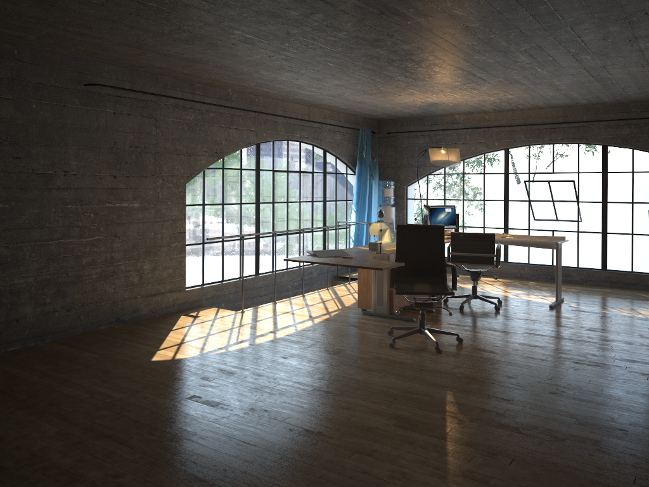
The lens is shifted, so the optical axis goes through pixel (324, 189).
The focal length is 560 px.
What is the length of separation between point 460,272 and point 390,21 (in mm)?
5804

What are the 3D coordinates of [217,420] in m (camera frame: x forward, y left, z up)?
(3.23, 0.62, -1.34)

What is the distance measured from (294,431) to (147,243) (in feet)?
10.5

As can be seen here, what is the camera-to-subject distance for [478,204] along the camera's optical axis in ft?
105

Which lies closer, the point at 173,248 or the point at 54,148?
the point at 54,148

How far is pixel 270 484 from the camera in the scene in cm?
254

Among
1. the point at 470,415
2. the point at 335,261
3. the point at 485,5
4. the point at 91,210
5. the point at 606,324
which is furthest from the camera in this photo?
the point at 606,324

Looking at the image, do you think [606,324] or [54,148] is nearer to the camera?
[54,148]

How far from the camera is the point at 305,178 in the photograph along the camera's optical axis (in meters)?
40.1

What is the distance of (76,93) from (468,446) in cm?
430

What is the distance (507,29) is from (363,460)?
3.08m

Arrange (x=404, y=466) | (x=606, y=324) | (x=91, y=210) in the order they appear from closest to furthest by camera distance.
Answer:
(x=404, y=466) → (x=91, y=210) → (x=606, y=324)

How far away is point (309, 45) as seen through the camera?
462cm

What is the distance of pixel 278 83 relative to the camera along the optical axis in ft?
20.6

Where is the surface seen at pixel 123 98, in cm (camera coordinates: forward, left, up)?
(548, 197, 89)

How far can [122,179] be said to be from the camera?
547 cm

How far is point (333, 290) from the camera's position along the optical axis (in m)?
7.36

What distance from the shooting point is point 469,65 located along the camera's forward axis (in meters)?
5.32

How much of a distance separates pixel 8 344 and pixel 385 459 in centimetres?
341

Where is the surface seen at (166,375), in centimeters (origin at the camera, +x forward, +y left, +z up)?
(399, 113, -133)

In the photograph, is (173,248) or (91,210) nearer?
(91,210)

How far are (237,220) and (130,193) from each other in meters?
33.2

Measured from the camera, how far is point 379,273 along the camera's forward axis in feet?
19.2
